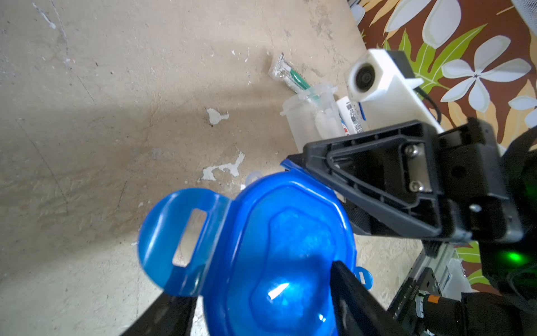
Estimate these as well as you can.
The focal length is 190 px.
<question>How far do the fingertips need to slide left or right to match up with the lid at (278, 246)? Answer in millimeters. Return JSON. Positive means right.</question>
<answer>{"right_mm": 5}</answer>
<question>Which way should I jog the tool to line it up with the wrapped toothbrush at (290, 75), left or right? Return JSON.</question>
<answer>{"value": "right"}</answer>
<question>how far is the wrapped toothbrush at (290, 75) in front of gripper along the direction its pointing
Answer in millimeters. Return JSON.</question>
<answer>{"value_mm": 279}</answer>
